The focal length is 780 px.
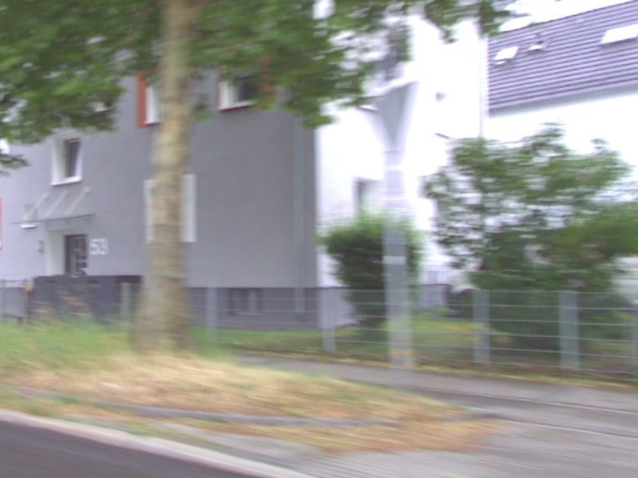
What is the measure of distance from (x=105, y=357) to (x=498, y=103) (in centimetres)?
2470

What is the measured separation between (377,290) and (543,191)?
328cm

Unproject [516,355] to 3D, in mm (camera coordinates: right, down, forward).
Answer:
(2847, 1685, 12322)

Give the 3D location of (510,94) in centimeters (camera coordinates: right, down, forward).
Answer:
(670, -506, 3000)

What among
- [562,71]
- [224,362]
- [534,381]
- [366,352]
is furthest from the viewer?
[562,71]

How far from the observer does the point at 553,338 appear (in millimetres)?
11842

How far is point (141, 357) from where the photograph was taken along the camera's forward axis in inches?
306

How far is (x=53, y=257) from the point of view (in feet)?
68.8

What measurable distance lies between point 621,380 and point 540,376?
95 cm

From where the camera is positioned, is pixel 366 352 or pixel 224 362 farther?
pixel 366 352

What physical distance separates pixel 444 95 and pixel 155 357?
16.4 meters

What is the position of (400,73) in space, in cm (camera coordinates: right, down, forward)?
(75, -154, 777)

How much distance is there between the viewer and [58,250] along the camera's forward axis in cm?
2110

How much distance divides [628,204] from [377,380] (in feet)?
13.6

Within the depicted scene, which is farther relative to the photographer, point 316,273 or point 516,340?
point 316,273

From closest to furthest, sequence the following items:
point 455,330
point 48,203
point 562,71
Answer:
point 455,330 < point 48,203 < point 562,71

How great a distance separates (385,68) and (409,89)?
1.13 feet

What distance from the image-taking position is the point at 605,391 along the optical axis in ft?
34.0

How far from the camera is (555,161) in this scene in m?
12.0

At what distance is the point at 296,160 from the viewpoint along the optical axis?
54.2ft

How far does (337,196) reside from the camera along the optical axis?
55.9ft

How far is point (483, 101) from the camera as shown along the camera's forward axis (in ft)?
80.5
